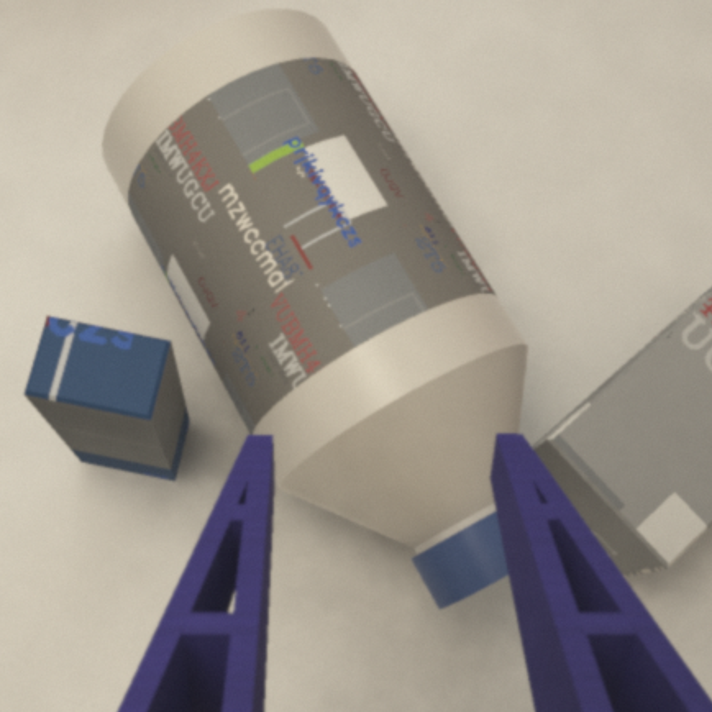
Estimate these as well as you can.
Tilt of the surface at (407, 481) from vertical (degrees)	43°
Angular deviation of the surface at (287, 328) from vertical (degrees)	56°
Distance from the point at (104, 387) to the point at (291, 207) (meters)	0.056 meters
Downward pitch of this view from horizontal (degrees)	70°
